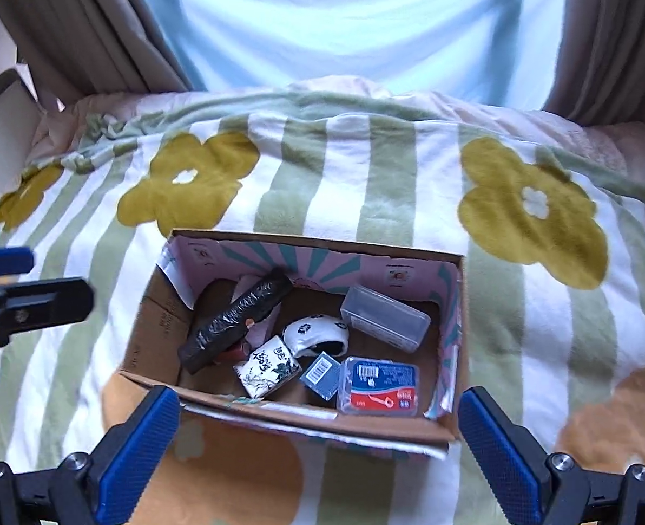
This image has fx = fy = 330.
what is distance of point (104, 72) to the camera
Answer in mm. 710 mm
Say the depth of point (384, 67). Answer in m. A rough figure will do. 0.80 m
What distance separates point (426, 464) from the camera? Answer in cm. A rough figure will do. 28 cm
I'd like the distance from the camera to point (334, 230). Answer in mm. 417 mm
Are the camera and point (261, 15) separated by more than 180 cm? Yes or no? no
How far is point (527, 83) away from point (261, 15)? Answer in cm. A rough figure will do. 75 cm
